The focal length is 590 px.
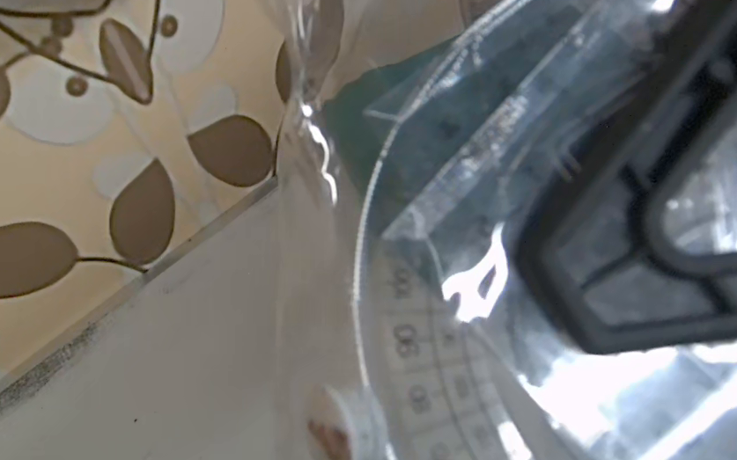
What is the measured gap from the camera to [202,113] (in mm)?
522

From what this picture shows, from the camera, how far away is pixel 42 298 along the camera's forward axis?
50.3 cm

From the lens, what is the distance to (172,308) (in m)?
0.508

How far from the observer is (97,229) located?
0.508 meters

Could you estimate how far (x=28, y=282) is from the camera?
48.7cm

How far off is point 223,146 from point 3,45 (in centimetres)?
21.5

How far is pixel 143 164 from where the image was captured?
50.8 cm

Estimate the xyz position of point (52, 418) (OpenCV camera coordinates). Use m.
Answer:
(-0.260, 0.145, 0.458)

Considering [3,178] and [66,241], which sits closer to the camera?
[3,178]

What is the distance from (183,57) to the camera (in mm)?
485

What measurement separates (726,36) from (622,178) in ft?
0.069

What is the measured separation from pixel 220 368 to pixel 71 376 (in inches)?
5.50

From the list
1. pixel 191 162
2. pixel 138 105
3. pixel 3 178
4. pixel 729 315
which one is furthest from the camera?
pixel 191 162

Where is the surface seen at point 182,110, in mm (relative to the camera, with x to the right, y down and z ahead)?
(-171, -102, 509)

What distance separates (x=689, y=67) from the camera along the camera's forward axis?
0.083 metres

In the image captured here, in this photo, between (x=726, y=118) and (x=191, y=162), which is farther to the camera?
(x=191, y=162)
